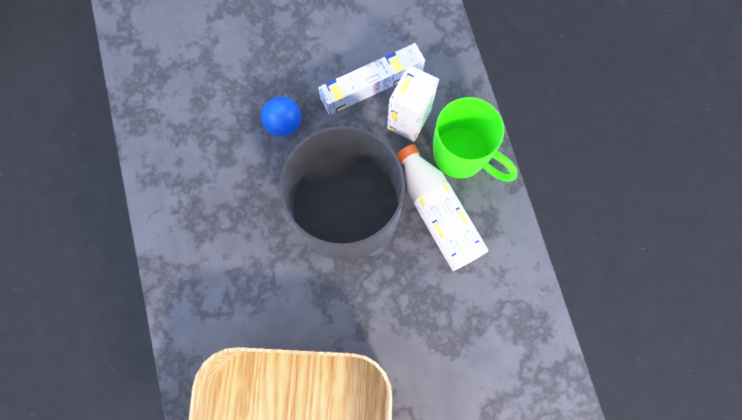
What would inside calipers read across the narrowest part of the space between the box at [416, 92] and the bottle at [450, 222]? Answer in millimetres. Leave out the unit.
16
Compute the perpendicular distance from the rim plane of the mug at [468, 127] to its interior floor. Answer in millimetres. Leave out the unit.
92
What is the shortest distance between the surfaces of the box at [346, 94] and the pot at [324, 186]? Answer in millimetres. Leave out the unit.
63
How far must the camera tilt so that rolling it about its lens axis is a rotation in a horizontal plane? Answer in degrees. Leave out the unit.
14
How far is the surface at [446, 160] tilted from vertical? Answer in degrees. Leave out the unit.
2
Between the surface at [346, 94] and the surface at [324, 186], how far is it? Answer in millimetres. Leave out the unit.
136
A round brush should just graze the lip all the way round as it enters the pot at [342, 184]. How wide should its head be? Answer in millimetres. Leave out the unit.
150
